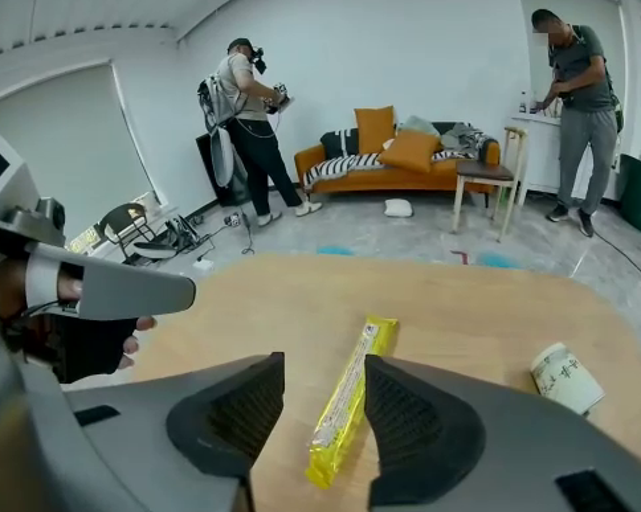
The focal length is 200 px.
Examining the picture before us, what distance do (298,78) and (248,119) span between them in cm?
111.5

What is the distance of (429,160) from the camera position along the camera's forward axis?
1.279 metres

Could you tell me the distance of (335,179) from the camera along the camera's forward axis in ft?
5.487

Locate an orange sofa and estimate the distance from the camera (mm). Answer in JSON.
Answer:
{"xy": [394, 180], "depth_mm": 1496}

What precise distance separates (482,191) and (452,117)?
857 mm

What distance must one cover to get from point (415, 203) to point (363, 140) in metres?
0.781

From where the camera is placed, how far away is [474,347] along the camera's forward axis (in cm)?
21.8

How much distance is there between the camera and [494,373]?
18.1cm

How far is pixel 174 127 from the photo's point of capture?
6.923 feet

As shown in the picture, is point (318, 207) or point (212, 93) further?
point (318, 207)

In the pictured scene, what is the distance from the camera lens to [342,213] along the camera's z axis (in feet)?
5.598

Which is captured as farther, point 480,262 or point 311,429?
point 480,262

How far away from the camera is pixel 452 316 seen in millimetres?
266

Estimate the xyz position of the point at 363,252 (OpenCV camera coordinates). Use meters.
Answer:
(0.264, -0.024, 1.208)

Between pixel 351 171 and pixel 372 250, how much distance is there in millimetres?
795

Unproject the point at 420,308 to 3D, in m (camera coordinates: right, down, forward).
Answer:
(0.160, 0.084, 0.293)

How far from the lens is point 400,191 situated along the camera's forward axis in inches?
74.20

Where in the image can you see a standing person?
(578, 117)

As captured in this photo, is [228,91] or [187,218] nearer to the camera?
[228,91]
